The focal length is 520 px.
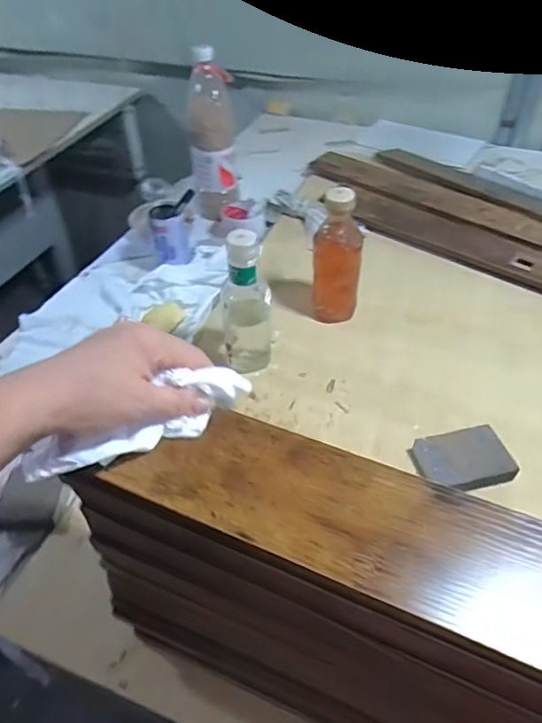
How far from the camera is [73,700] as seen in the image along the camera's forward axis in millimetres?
1154

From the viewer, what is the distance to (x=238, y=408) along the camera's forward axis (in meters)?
0.690

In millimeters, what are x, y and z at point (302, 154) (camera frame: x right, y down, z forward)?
(79, -520, 1305)

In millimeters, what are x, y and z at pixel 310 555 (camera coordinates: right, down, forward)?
(23, 111, 298)

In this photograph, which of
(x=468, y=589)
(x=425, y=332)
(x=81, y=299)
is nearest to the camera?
(x=468, y=589)

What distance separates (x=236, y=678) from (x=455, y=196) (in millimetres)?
924

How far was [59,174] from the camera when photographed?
1.610 meters

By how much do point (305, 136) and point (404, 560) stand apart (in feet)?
4.105

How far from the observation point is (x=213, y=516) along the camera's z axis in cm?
31.5

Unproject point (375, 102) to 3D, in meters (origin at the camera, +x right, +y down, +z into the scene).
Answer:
(0.290, -0.715, 1.433)

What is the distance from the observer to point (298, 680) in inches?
16.90

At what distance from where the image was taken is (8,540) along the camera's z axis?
1.886ft

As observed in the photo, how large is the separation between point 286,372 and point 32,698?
1025 mm

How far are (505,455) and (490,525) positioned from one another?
0.325m

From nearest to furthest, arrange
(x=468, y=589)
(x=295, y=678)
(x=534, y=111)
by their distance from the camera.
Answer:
(x=468, y=589) < (x=295, y=678) < (x=534, y=111)

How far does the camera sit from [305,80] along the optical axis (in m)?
1.452

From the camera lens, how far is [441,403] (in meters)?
0.696

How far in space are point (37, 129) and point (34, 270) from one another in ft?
2.190

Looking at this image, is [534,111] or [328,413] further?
[534,111]

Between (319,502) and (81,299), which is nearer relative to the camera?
(319,502)

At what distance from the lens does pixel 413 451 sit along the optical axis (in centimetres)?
62.3

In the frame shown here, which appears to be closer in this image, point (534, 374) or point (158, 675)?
point (158, 675)

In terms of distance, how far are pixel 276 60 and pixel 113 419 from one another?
1392 mm
